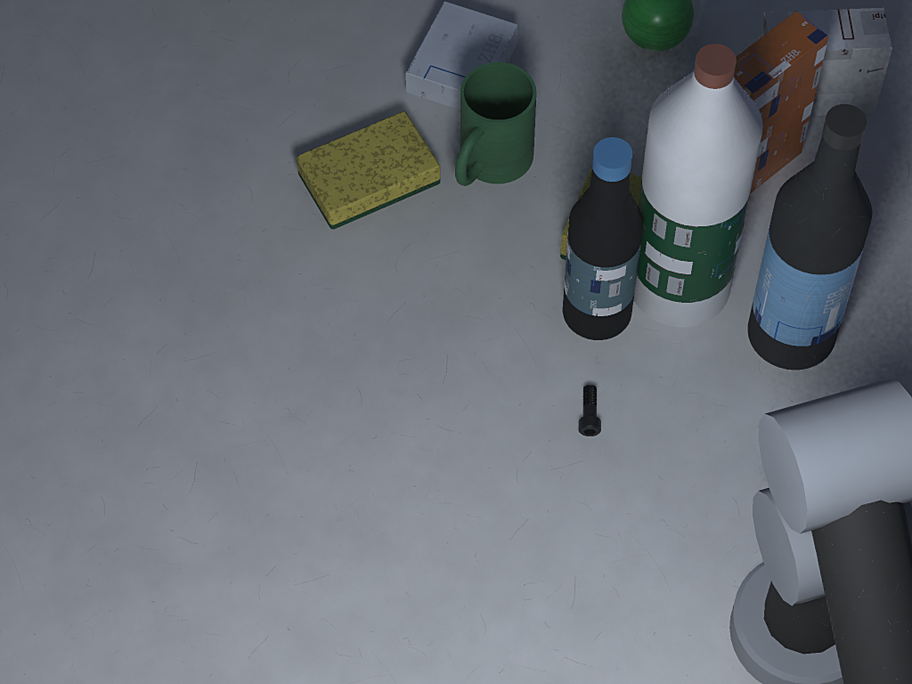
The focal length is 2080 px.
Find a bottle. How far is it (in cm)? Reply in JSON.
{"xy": [696, 191], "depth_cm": 161.9}
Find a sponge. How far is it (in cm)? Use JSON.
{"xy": [368, 169], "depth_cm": 184.6}
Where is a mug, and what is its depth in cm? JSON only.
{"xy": [493, 139], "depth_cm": 181.3}
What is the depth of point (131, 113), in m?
1.913
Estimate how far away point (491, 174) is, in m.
1.858
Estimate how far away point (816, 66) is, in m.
1.768
